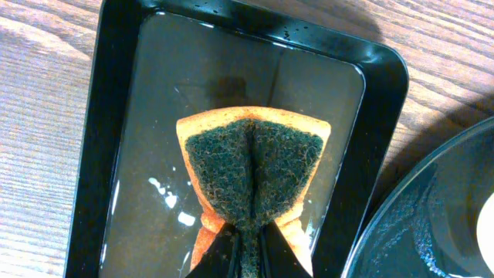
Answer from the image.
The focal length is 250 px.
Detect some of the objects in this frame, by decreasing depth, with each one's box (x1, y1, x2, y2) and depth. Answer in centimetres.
dark blue bowl: [343, 118, 494, 277], 22.5 cm
black rectangular tray: [65, 0, 408, 278], 17.0 cm

